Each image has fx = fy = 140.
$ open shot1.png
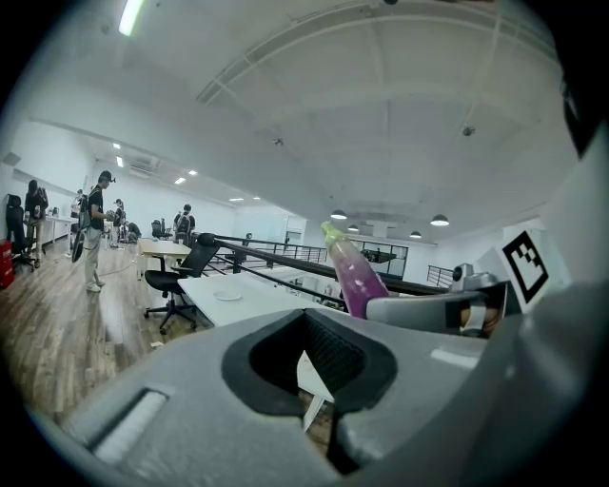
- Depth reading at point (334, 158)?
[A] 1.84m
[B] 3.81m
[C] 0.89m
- [B]
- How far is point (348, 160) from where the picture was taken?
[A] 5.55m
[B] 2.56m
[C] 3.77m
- [C]
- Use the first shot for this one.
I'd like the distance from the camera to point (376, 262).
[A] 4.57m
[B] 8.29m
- [B]
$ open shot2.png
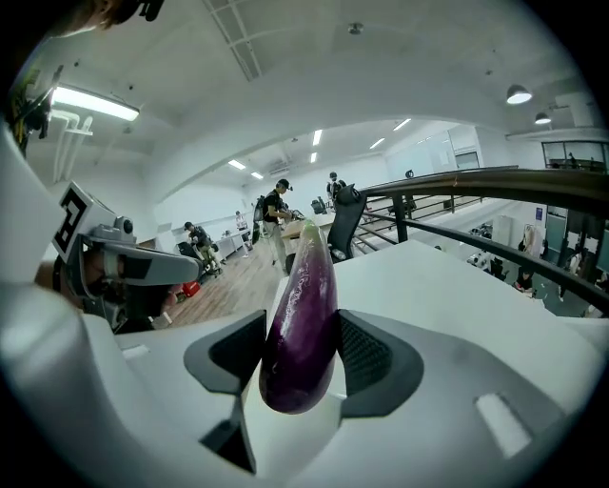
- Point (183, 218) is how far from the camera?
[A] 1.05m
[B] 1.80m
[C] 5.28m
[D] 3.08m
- [D]
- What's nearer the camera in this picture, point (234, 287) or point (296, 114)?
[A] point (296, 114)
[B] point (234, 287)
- [A]
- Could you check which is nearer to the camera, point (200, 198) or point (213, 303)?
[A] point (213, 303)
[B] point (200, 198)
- [A]
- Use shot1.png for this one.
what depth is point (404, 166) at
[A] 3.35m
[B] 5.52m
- [A]
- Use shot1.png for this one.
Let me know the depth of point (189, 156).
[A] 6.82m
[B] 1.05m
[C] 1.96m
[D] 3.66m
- [C]
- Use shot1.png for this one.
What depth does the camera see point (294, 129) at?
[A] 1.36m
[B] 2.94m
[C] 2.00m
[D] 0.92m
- [B]
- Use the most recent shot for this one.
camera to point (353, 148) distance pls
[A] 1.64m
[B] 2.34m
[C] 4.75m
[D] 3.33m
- [C]
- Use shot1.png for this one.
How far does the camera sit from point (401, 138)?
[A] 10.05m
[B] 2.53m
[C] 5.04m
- [B]
